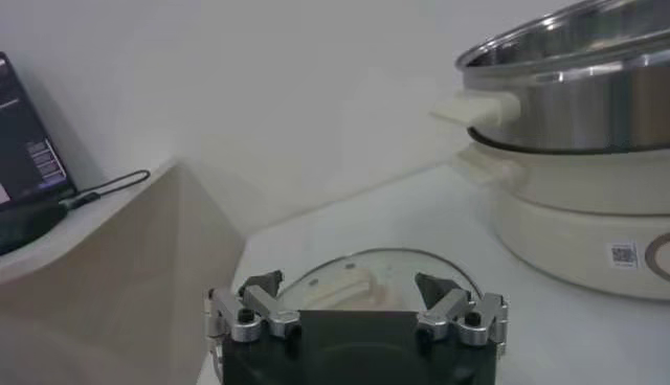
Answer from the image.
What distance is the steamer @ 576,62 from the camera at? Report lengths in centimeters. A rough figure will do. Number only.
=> 23
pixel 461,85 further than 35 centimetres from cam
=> Yes.
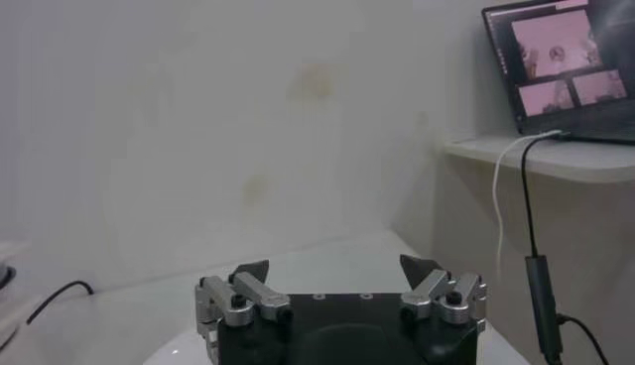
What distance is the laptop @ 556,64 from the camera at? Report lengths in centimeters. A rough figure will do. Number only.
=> 62
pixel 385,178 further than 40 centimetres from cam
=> Yes.
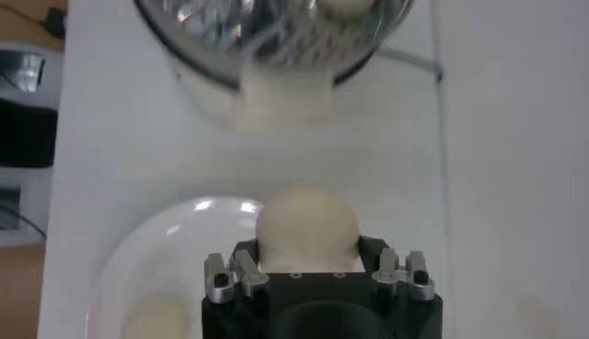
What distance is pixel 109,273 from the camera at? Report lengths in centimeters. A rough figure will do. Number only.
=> 38
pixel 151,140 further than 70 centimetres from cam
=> No.
